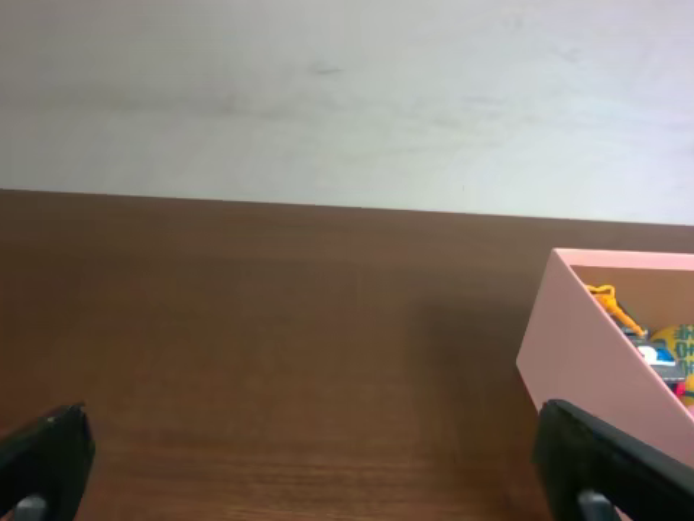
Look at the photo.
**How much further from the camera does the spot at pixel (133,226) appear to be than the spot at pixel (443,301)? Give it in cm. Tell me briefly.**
Something like 10.7 cm.

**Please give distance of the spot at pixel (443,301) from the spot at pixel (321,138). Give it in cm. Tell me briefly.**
About 27.2 cm apart.

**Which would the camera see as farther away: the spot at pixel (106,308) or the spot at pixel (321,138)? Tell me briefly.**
The spot at pixel (321,138).

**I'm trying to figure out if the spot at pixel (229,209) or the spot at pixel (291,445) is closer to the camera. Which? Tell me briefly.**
Closer: the spot at pixel (291,445)

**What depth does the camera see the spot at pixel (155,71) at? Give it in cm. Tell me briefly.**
Looks like 55.7 cm.

